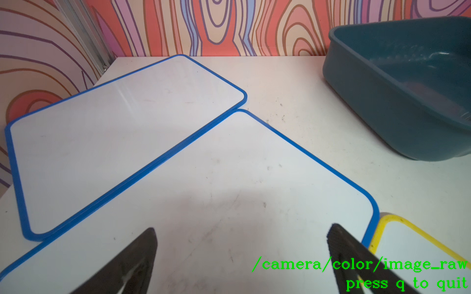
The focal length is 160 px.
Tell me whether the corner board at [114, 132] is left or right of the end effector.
Left.
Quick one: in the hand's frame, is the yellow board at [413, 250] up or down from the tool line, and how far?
5.8 centimetres down.
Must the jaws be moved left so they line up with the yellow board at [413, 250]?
No.
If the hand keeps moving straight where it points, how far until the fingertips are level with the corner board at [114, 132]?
14.7 centimetres.
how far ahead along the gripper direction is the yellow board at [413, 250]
3.0 centimetres.
